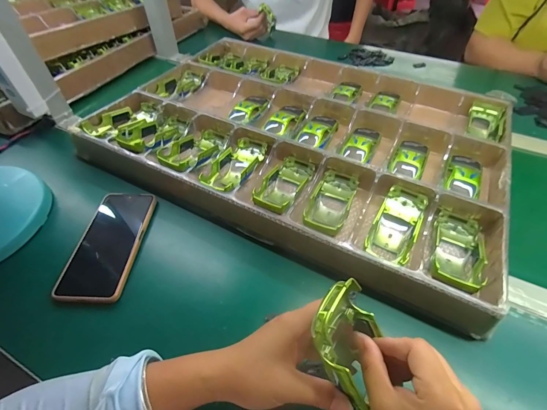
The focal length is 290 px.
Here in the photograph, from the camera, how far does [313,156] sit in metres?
0.459

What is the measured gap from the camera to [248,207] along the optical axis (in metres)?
0.378

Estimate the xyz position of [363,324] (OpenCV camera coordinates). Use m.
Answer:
(0.072, 0.095, 0.233)

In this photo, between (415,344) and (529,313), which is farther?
(529,313)

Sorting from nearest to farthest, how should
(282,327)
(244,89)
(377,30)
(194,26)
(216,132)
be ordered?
(282,327), (216,132), (244,89), (194,26), (377,30)

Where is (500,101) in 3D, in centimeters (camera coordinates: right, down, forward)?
(42.2, -19.3, 54.5)

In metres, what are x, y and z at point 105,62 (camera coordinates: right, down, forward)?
(-0.389, -0.331, 0.678)

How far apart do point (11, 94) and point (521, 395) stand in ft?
2.673

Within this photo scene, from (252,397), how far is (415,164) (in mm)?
385

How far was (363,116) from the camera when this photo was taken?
0.540 metres

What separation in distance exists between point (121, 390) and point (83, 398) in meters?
0.032

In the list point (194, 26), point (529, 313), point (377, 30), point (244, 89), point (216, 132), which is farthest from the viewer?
point (377, 30)

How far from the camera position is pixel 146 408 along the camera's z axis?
22.9cm

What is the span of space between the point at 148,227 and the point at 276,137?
0.238m

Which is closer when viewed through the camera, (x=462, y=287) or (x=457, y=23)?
(x=462, y=287)

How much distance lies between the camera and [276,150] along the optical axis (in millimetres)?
466

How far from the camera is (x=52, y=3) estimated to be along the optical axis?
0.811m

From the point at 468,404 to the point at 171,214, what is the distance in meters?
0.405

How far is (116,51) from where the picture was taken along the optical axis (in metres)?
0.695

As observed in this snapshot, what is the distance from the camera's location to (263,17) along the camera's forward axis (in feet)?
2.660

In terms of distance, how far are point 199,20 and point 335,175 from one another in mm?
749

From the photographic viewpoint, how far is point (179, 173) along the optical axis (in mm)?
416

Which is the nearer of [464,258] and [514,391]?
[514,391]
